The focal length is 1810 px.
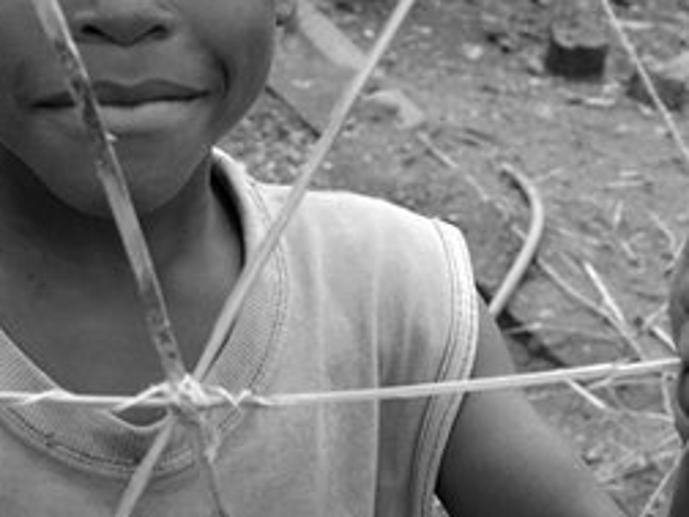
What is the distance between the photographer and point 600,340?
3.00 m

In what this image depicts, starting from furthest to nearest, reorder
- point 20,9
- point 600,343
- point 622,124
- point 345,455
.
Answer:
point 622,124 → point 600,343 → point 345,455 → point 20,9

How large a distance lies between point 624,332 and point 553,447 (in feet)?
5.78

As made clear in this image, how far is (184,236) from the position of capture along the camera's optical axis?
3.66 ft

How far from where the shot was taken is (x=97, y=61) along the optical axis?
0.88m

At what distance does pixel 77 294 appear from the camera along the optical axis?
1060 mm

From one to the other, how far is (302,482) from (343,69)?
2862mm

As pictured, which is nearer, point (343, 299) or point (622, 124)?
point (343, 299)

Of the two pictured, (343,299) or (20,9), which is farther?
(343,299)

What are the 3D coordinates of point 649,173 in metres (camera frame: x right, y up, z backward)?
(0.61, 0.17, -3.62)

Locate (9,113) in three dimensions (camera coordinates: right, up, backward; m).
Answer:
(-0.18, 0.08, -0.94)

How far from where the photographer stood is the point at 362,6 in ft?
14.3

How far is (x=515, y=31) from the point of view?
14.4 feet

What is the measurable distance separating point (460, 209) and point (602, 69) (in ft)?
3.19

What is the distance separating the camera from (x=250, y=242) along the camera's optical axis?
112 centimetres

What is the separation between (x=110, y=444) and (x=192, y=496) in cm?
6

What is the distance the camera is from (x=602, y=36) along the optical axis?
4.23m

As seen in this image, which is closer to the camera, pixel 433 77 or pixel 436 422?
pixel 436 422

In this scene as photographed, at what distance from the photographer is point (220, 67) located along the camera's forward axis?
37.0 inches

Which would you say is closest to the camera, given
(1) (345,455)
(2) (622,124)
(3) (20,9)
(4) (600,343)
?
(3) (20,9)

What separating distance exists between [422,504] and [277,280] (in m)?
0.18

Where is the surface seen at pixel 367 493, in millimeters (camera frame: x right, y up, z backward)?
(14, -145, -1114)

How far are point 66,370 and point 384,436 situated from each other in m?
0.22
